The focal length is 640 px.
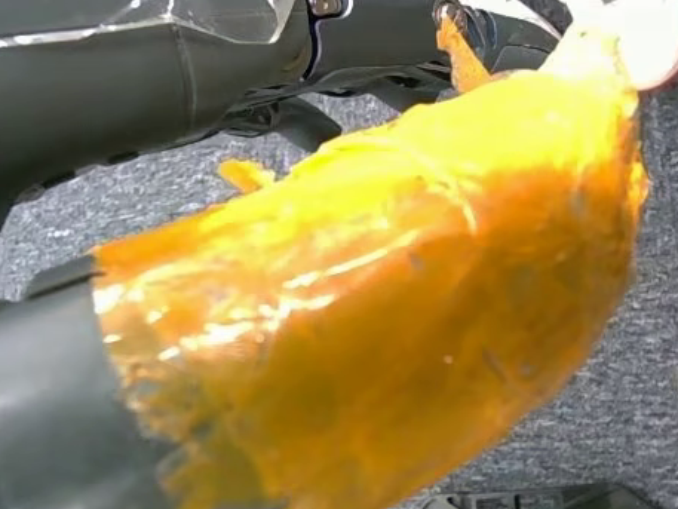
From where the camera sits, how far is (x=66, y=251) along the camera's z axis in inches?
41.88

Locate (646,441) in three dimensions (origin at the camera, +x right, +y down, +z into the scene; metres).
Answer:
(0.309, 0.188, 0.608)

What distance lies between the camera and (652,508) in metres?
0.59

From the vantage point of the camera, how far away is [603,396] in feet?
2.09

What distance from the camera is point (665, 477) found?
1.948ft

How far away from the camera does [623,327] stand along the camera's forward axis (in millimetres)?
640

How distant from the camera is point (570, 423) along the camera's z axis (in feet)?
2.13

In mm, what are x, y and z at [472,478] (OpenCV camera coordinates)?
(149, 248, 689)

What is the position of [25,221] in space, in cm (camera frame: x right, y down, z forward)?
(-52.2, -5.4, 113.0)

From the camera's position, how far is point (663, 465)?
0.60 meters

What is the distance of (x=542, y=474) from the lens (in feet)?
2.14

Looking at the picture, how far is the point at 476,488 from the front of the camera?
0.68 meters
